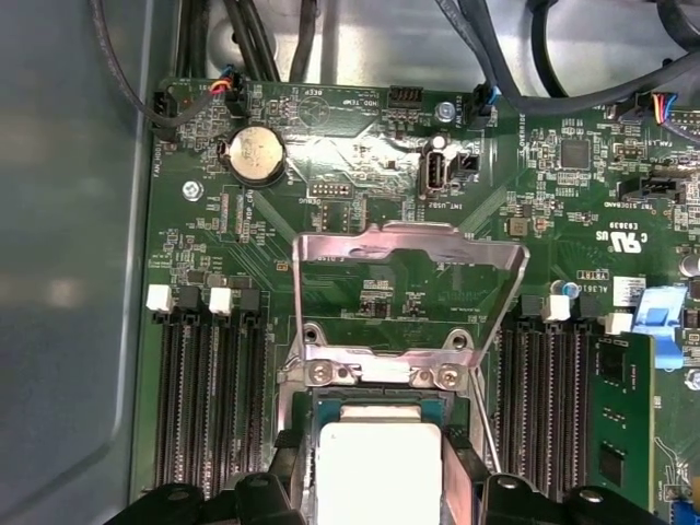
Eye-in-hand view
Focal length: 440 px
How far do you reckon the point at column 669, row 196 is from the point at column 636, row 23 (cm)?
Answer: 8.1 centimetres or so.
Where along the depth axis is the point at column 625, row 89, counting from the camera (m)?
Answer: Approximately 0.161 metres.
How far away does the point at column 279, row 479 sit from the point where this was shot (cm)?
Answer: I'd estimate 11.3 centimetres.
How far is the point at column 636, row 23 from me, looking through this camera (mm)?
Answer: Approximately 187 millimetres.
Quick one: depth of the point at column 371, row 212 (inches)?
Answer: 6.5 inches, roughly.
